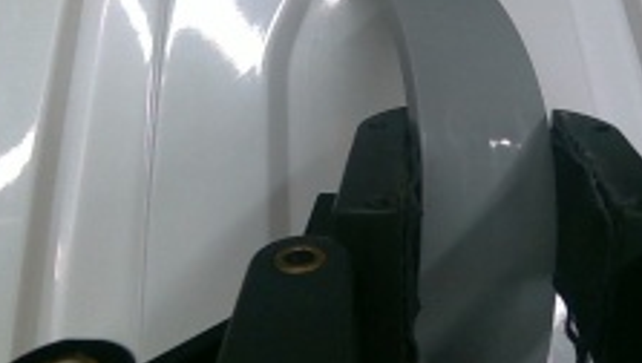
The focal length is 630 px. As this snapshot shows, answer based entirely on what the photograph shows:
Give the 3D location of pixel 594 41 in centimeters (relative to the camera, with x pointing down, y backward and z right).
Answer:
(-3.7, -15.4, 7.2)

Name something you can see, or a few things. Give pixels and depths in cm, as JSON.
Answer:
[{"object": "grey handle", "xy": [476, 102], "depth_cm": 9.0}]

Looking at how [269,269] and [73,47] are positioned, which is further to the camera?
[73,47]

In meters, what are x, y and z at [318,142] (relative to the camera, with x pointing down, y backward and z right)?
(-0.009, -0.138, 0.000)

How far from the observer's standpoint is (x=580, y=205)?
8.1 centimetres

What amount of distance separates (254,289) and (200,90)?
8.4 centimetres

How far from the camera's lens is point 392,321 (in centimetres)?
7.8

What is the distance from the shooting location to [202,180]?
133 millimetres

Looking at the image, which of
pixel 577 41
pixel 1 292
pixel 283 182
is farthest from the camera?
pixel 577 41

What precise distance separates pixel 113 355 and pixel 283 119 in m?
0.082

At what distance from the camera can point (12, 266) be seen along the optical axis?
110 mm

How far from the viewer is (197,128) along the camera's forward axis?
0.139 metres

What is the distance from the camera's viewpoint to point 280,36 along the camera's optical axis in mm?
154

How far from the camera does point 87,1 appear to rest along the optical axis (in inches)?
5.96

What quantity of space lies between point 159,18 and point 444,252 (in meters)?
0.100

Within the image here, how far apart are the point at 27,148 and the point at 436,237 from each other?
7.7 centimetres

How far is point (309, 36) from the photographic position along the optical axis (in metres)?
0.154
